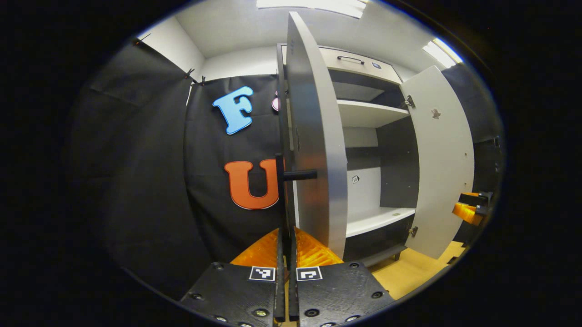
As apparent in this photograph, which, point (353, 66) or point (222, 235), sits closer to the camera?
point (353, 66)

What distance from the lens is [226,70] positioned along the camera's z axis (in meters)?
0.69

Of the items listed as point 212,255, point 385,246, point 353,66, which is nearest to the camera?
point 353,66

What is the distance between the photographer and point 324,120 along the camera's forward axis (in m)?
0.09

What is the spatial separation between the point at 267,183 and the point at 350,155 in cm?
40.6

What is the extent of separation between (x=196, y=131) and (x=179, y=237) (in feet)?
1.92

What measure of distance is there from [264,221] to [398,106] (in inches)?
31.93

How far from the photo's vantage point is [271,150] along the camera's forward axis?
672 millimetres

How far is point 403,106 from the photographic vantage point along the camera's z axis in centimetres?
37.3

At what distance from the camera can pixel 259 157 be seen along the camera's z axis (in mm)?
662

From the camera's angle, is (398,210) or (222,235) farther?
(222,235)

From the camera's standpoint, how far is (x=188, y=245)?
45.6 cm

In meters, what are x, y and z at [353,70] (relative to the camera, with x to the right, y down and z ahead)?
(0.200, -0.338, 0.331)

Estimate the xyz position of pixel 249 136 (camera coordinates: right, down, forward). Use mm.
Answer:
(-195, -155, 665)

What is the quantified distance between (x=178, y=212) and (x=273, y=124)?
66.0 centimetres

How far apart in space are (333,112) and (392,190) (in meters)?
0.64

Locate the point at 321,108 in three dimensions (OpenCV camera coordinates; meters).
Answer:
(0.021, -0.044, 0.091)

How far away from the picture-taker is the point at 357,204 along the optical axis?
616 millimetres

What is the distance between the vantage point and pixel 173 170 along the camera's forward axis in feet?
1.62

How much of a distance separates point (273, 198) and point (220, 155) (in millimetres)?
336

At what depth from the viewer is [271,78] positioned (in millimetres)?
697

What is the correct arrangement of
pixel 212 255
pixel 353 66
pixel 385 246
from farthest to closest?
pixel 212 255 → pixel 385 246 → pixel 353 66

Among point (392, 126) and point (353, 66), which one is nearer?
point (353, 66)
